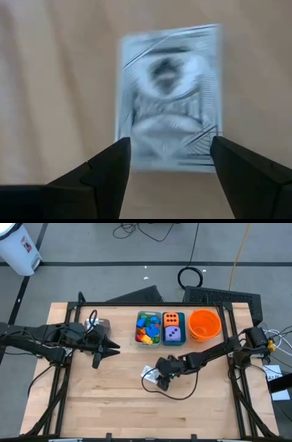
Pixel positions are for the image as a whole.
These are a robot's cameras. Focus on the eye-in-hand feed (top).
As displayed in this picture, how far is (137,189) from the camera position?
4.83 inches

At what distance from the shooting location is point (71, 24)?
156 mm

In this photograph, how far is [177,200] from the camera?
0.380 feet

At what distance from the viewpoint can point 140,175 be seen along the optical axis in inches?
4.87

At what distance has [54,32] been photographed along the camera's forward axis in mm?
158

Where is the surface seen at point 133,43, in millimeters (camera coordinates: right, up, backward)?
(-8, 45, -133)

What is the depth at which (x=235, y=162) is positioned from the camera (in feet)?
0.26

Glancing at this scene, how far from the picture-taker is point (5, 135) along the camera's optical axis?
0.15 metres

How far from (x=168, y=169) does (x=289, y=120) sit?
0.07 meters

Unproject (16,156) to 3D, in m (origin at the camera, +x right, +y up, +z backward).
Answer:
(-0.096, -0.035, -0.149)

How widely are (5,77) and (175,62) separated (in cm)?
14.0

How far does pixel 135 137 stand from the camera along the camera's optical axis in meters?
0.12

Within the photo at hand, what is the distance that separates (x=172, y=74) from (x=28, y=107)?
0.372ft

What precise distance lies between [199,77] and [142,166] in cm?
6.3

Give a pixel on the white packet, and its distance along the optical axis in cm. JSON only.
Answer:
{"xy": [168, 96], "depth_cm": 11.8}

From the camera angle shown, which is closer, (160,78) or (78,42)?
(160,78)

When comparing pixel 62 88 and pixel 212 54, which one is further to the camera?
pixel 62 88

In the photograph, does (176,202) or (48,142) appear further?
(48,142)
